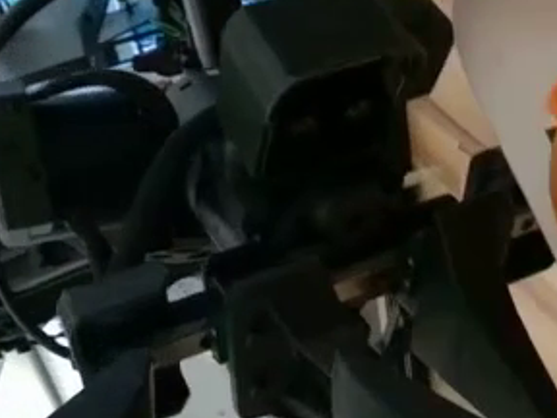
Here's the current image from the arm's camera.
Which sits closer to the camera, the point at column 484, row 20 or the point at column 128, row 395, in this frame?
point at column 128, row 395
How far are the point at column 463, row 264 and the point at column 91, row 177 from each other, in cm?
13.5
Determine whether the point at column 91, row 177 or the point at column 420, row 72 is closer to the camera.
point at column 420, row 72
How far from the camera would you say the point at column 331, row 225 is, in cm?
20.4
How far does the point at column 58, row 55 lie from the point of view of this shot, in cm?
76.4
What's the distance to the point at column 463, row 264 from the camera position, in cm?
20.3
